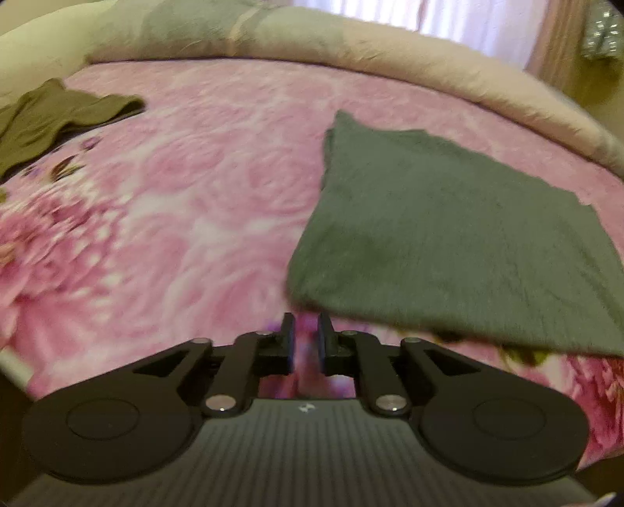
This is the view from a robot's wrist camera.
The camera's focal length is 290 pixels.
Where in the image do you see a folded grey-green garment, and how far from the camera (in inches)?
<448, 233>, 8.9 in
how far away is point <413, 174> from the camera in this shot
I need it in inches.
about 11.0 in
Estimate the real-world distance between point <171, 278> and the pink floral bedspread at <175, 194>. I need it in inches.
about 3.6 in
